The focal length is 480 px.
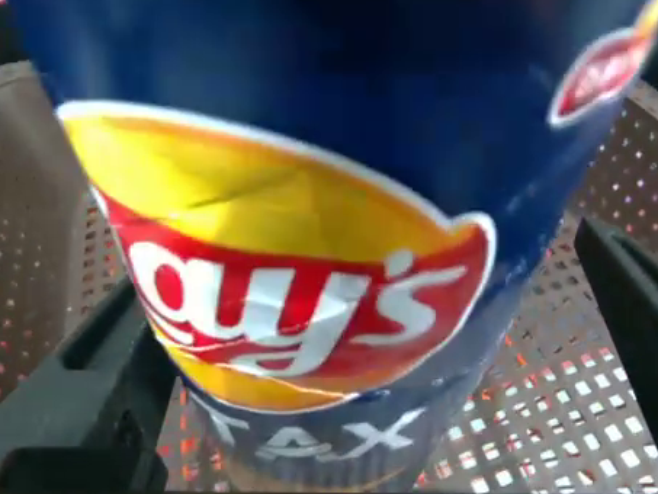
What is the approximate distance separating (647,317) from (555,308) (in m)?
0.167

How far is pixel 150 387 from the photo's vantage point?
87 mm

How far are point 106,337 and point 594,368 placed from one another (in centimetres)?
22.1

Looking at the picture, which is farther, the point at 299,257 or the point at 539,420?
the point at 539,420

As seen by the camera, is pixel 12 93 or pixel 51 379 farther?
pixel 12 93

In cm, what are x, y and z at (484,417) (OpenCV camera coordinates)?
(7.0, 7.7, 21.1)

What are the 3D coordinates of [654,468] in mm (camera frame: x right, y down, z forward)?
(139, 95, 194)

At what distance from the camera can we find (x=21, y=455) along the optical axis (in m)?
0.064

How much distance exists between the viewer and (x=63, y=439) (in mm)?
66

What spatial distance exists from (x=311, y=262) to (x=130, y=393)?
0.043 m

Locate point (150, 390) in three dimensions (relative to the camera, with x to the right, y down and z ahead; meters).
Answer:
(-0.032, 0.025, 0.087)

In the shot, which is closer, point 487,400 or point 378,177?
point 378,177

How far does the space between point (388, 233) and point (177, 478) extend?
19.2 centimetres

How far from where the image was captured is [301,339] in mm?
65

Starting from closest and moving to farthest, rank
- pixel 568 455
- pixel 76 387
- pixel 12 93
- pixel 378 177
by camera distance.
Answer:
pixel 378 177 → pixel 76 387 → pixel 568 455 → pixel 12 93

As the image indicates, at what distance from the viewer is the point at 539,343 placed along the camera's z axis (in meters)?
0.231

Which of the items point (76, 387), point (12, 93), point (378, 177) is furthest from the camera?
point (12, 93)

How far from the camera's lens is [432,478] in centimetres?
19.7

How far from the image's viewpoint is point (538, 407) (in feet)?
0.697

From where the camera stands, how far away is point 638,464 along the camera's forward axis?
0.195 m

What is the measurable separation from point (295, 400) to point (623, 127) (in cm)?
25.3

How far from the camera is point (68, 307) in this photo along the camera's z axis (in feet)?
0.854

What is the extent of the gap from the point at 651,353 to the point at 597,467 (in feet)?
0.466
